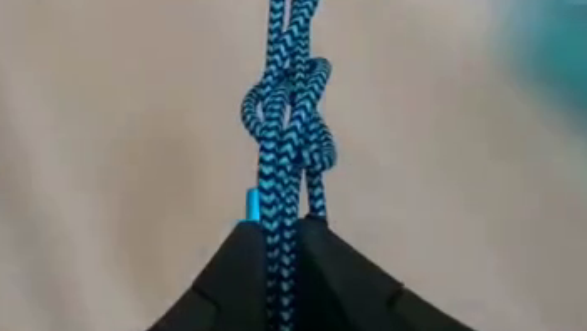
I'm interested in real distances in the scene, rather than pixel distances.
point x=82, y=106 / point x=546, y=91 distance - 23.8 centimeters
depth at point x=444, y=50 - 27.7 centimeters
point x=444, y=50 distance from point x=535, y=104 - 4.8 centimeters
point x=318, y=44 depth value - 28.7 centimeters
